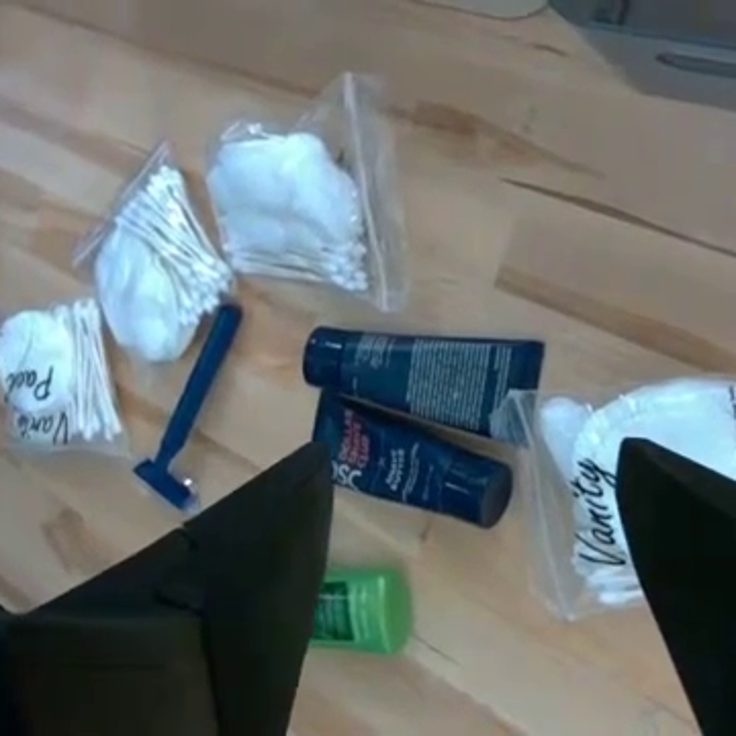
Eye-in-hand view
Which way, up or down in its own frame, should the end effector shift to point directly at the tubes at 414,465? down
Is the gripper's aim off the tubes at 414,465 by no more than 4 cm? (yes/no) no
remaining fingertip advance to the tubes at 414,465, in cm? ~16 cm
